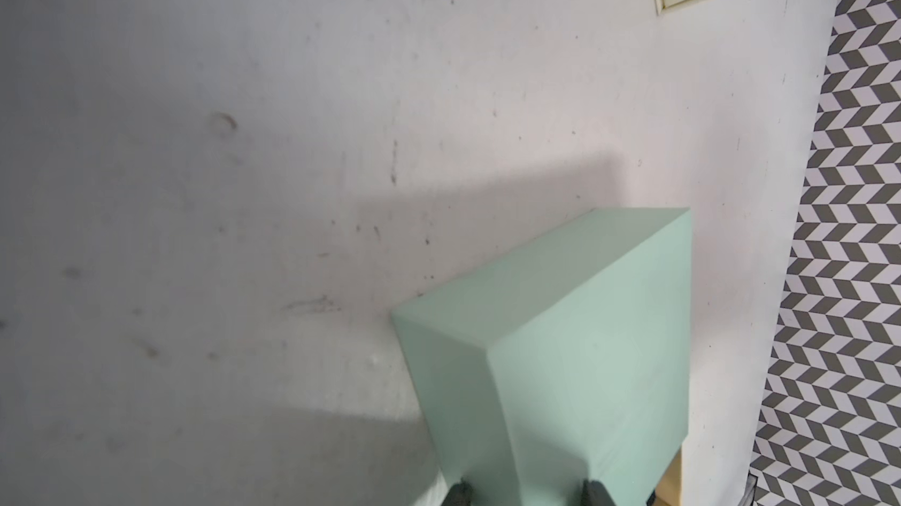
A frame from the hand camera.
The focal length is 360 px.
What's the planar correction from the current tool axis to the mint sleeve located at <575, 334>?
1) right 0.02 metres, up 0.04 metres
2) right 0.02 metres, down 0.04 metres
1)
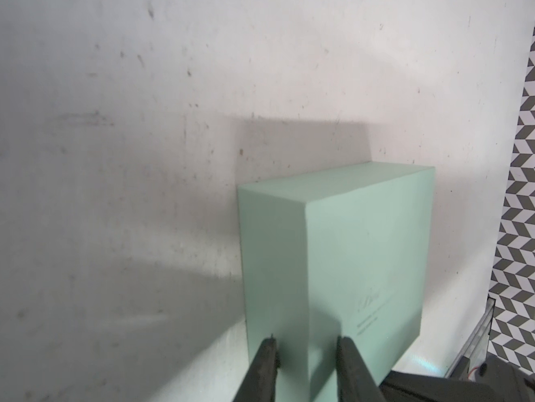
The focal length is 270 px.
What's the planar correction from the current tool axis to the box located at <365, 246>?
1) left 0.03 metres, up 0.02 metres
2) right 0.03 metres, down 0.02 metres
3) left 0.03 metres, down 0.02 metres
4) right 0.03 metres, up 0.02 metres
4)
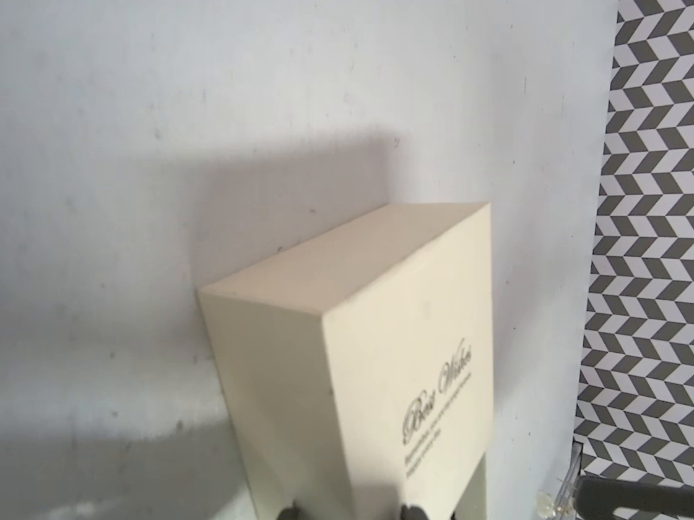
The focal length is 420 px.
What's the planar correction from the current tool axis to the cream cardboard drawer-style jewelry box located at <395, 335>?
1) right 0.02 metres, up 0.04 metres
2) right 0.02 metres, down 0.04 metres
1)
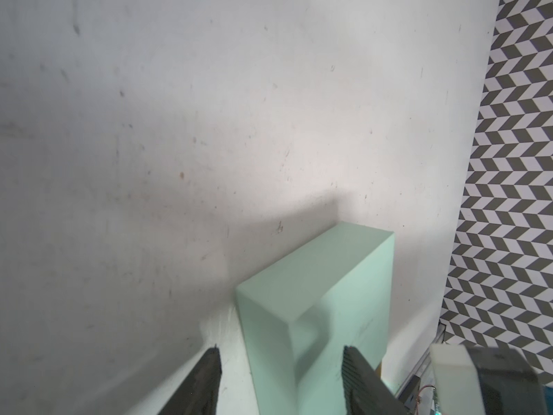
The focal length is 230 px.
What's the planar correction from the current tool axis to the mint sleeve located at <313, 287>?
1) right 0.02 metres, up 0.02 metres
2) right 0.02 metres, down 0.02 metres
1)
